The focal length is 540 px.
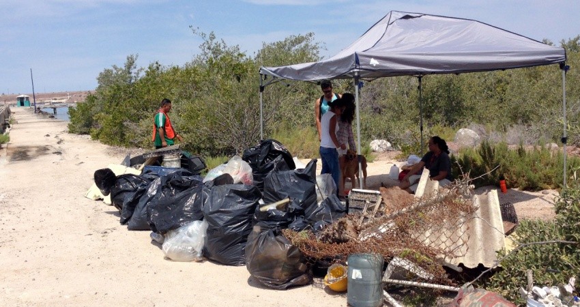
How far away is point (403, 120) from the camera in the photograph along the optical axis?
16.3 metres

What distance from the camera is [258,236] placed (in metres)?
5.04

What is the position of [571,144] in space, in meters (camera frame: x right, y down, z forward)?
(6.05, -0.18, 11.69)

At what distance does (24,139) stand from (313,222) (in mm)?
18014

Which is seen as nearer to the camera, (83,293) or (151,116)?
(83,293)

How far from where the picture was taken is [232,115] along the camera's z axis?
491 inches

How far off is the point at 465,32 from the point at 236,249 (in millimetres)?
4070

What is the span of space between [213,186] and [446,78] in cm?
1118

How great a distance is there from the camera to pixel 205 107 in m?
12.9

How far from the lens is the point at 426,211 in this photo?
464cm

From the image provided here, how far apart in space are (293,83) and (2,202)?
28.6 feet

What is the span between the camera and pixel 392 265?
4520 millimetres

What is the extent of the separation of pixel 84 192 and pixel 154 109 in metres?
7.72

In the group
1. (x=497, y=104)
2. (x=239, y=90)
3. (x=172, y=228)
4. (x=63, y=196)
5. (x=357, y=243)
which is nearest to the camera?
(x=357, y=243)

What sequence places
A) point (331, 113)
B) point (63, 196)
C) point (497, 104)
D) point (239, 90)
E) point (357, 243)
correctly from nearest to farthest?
point (357, 243) → point (331, 113) → point (63, 196) → point (239, 90) → point (497, 104)

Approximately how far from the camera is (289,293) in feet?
16.0

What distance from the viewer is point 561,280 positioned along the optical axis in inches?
143

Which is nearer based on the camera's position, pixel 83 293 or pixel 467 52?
pixel 83 293

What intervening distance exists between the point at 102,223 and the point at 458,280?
505 cm

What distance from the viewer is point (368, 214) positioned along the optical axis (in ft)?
16.6

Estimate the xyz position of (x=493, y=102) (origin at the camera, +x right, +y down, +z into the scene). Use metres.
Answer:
(6.10, -1.52, 16.28)

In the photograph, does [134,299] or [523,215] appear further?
[523,215]

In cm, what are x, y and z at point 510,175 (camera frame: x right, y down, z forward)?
(339, 34, 838)
